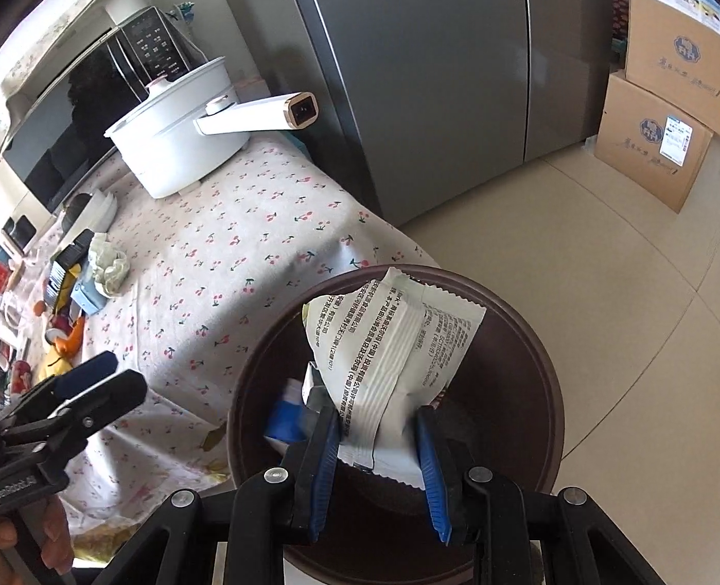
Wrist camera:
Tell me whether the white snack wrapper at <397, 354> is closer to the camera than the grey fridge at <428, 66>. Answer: Yes.
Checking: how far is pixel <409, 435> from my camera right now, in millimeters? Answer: About 102 millimeters.
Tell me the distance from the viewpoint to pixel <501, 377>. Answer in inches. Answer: About 9.6 inches.
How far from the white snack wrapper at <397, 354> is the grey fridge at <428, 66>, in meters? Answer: About 0.497 meters.
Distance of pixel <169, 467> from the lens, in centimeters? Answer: About 30.8 centimeters.
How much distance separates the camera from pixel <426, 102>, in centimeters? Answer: About 45.5 centimeters.
